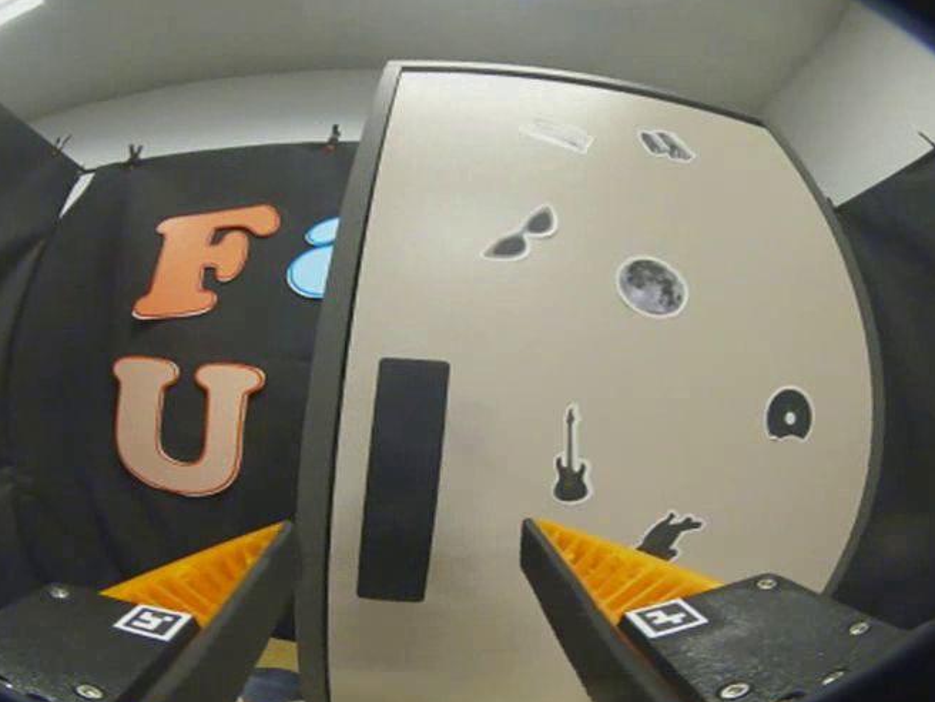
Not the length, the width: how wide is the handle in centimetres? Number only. 3.8
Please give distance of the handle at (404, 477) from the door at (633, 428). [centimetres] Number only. 13.2
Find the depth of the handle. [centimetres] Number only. 23.0
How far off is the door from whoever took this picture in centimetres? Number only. 23.0
